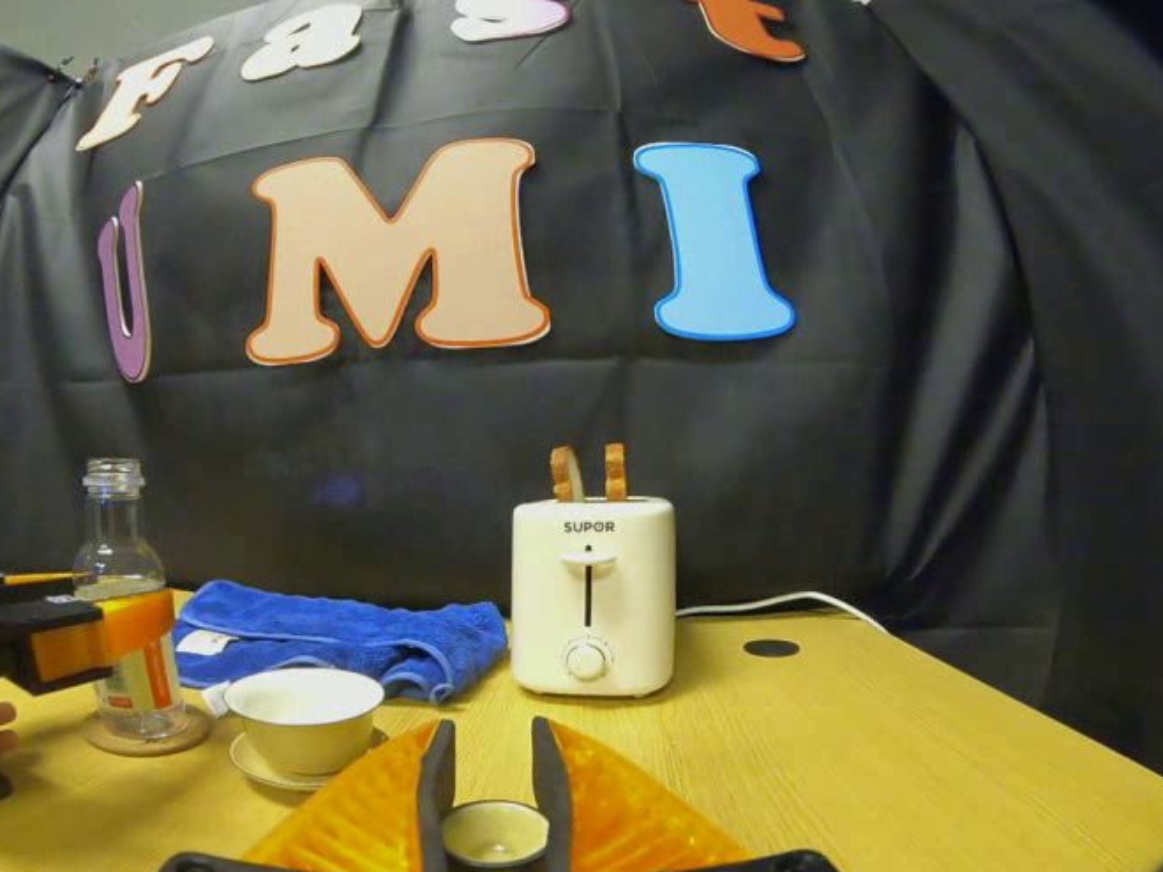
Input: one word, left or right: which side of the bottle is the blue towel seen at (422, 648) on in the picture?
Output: right
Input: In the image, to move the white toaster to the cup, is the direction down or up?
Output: down
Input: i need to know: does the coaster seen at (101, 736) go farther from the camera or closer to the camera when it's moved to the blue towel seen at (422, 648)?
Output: farther
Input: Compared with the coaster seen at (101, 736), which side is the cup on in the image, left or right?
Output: right
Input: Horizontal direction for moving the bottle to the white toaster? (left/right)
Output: right
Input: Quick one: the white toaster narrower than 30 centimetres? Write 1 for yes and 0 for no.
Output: 1
